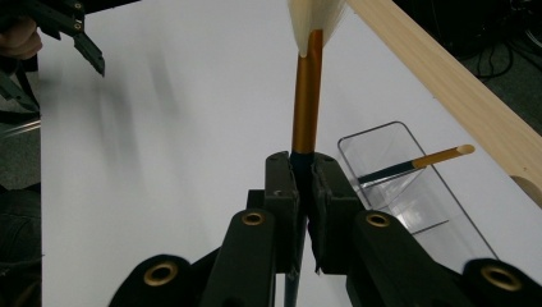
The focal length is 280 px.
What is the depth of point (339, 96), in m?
0.376
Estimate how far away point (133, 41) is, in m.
0.452
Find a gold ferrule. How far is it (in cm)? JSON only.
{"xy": [309, 63], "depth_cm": 8.2}
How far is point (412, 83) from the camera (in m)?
0.382
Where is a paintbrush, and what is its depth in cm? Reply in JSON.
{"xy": [402, 169], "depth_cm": 22.2}
